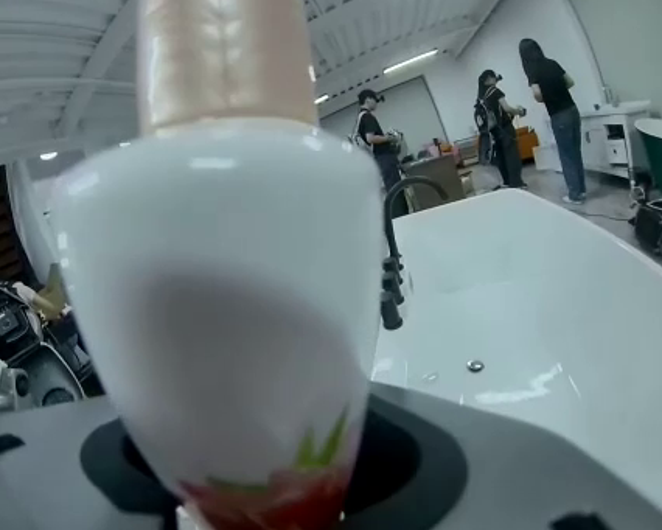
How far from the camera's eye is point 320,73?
4.109 meters

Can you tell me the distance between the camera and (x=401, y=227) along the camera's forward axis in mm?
1427

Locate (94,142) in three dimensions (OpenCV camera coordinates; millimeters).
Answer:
(-2889, -1617, 1792)

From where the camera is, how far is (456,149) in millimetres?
5484

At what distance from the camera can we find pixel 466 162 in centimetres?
556.7

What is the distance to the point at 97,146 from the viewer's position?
1.843m

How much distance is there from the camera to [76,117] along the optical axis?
1302 millimetres

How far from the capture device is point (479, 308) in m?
1.178

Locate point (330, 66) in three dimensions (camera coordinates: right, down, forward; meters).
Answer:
(0.193, -3.919, 3.900)

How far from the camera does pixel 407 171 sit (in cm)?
233.9

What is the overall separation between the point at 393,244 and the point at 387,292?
281 millimetres

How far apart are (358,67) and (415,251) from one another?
4658mm

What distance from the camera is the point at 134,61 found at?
138.4 centimetres

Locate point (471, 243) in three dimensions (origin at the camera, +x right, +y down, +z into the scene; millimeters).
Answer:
(800, -118, 1300)
